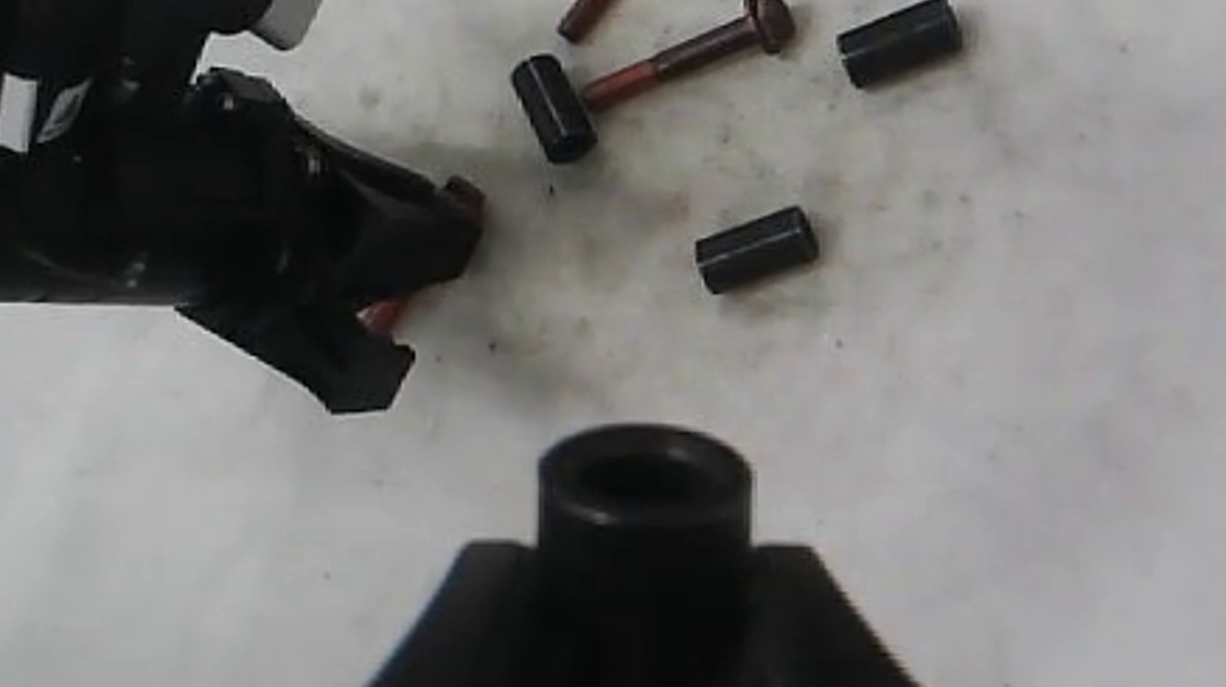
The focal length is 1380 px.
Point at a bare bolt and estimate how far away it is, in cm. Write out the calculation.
Position in the image: (767, 26)
Edge pixels: (604, 112), (788, 10)
Size in the image = √((788 - 604)² + (112 - 10)²) = 210 px
Real size ≈ 7.1 cm
Depth = focal length × real size / size in the image = 1380 × 7.1 / 210 = 46.7 cm
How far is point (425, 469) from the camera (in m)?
0.453
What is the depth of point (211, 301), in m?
0.378
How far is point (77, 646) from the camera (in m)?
0.492
